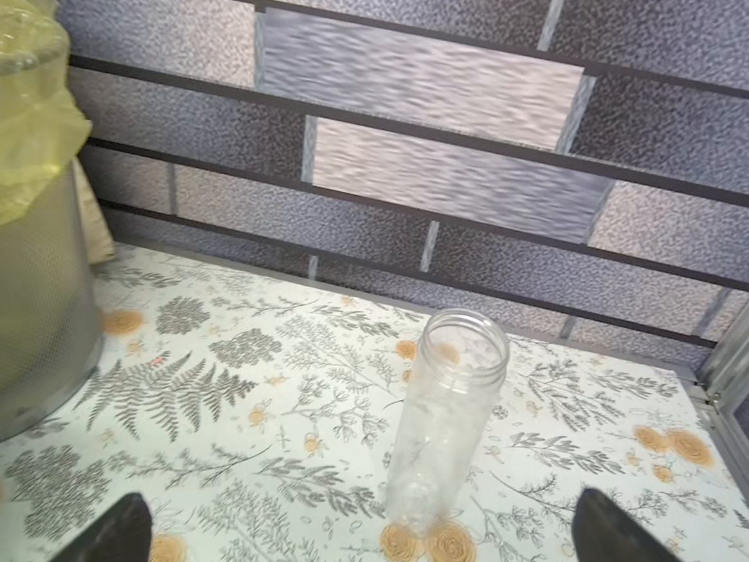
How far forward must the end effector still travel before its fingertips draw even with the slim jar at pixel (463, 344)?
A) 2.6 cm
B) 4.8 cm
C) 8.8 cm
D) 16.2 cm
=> D)
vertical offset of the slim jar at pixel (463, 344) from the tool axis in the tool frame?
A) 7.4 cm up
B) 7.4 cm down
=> B)
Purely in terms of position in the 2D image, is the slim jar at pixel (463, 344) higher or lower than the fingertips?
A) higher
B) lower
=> A)
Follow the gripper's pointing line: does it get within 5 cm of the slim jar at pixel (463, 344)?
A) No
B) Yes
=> A)
